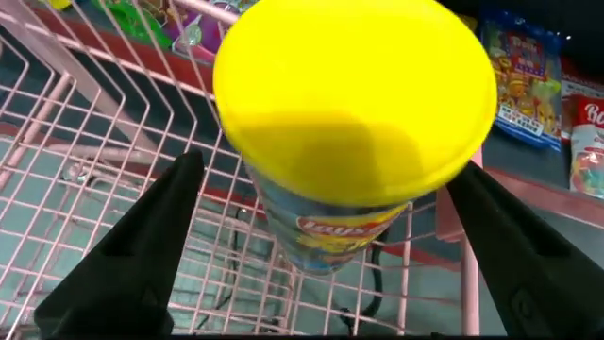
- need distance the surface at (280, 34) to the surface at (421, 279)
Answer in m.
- 0.968 metres
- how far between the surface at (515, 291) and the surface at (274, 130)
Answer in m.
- 0.079 metres
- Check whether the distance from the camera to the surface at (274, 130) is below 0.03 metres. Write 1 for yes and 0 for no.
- 0
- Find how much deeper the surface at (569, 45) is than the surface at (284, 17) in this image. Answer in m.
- 0.470 metres
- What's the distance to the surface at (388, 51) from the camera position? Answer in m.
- 0.073 metres
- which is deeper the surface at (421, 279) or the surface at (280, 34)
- the surface at (421, 279)
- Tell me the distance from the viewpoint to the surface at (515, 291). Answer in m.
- 0.083 metres
